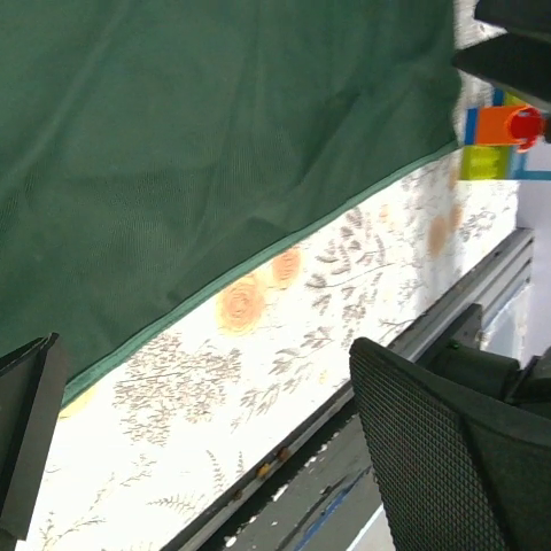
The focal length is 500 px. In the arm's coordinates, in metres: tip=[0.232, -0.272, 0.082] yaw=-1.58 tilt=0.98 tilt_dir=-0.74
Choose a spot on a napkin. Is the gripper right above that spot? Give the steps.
Napkin: at (68, 172)
Where the gripper would land: (79, 300)
Gap right in the picture ≈ -0.001 m
Gap up in the picture ≈ 0.051 m
Picture right, in the arm's axes = (cos(yaw), sin(yaw)) = (cos(-1.58), sin(-1.58)) = (-0.009, -1.000)
Picture up, in the arm's axes = (-sin(yaw), cos(yaw)) = (1.000, -0.009)
Move = gap right * picture right + gap up * picture up = -0.001 * (-0.009, -1.000) + 0.051 * (1.000, -0.009) = (0.051, 0.001) m
Target = tip + move = (0.232, -0.272) + (0.051, 0.001) = (0.283, -0.271) m
Length of the move = sqrt(0.051^2 + 0.001^2) = 0.051 m
Lined up (within 0.02 m)? 0.051 >= 0.02, so no
